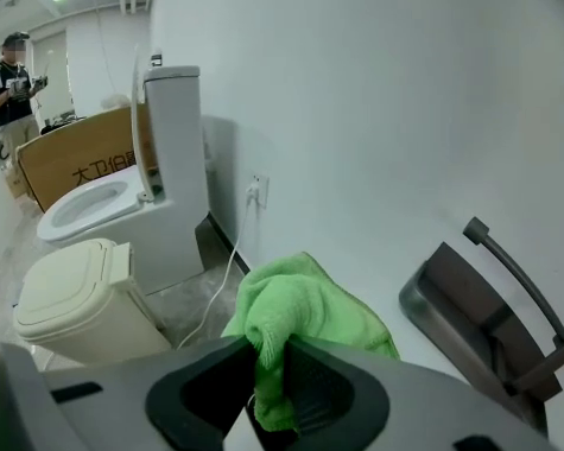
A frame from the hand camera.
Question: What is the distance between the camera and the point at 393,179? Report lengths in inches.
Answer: 7.7 inches

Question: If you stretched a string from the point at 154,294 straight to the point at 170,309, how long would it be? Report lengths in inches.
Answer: 4.1 inches

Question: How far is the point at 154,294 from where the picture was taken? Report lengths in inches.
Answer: 24.4 inches

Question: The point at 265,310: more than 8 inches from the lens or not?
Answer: No

